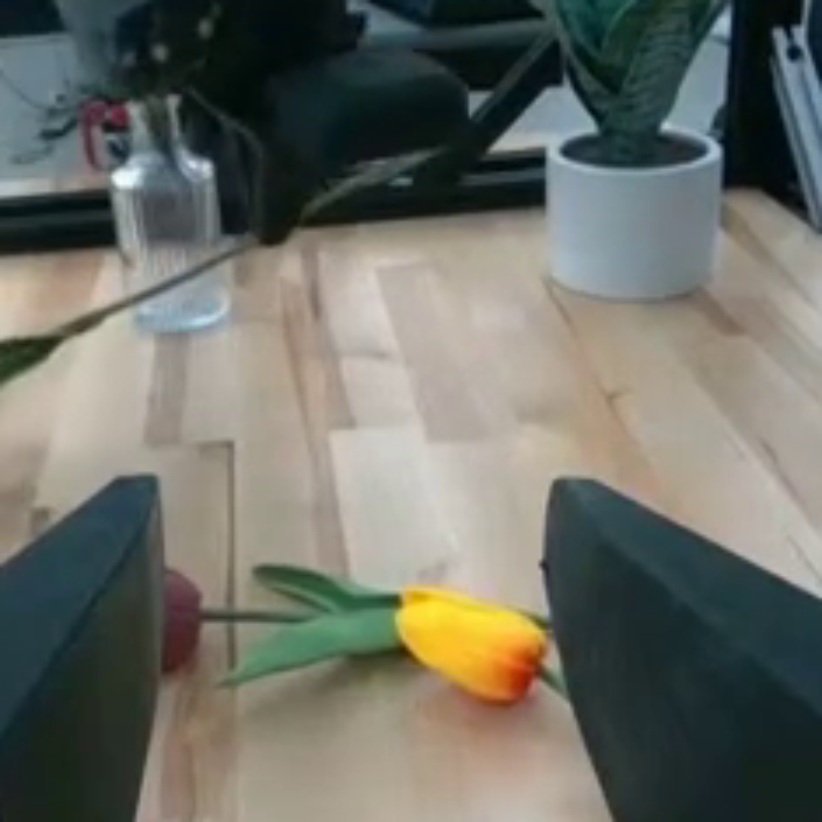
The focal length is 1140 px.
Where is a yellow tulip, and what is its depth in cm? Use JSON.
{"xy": [466, 634], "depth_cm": 38.5}
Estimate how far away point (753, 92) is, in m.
0.778
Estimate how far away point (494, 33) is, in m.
1.029
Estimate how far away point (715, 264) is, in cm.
70.1
